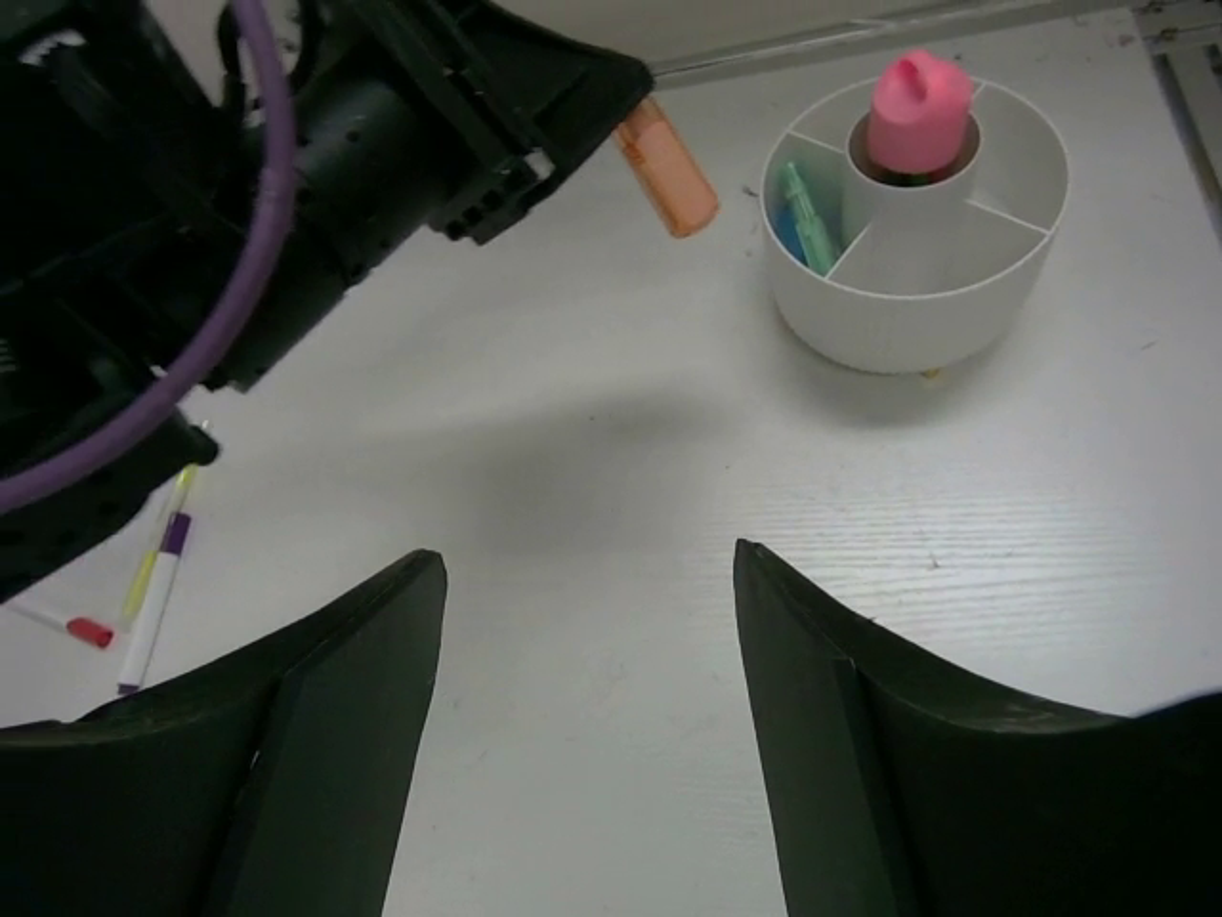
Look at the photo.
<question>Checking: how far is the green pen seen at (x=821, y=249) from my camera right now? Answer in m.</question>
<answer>0.404 m</answer>
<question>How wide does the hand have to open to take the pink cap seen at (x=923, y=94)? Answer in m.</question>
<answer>0.042 m</answer>
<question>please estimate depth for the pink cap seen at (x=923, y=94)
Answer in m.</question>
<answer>0.320 m</answer>
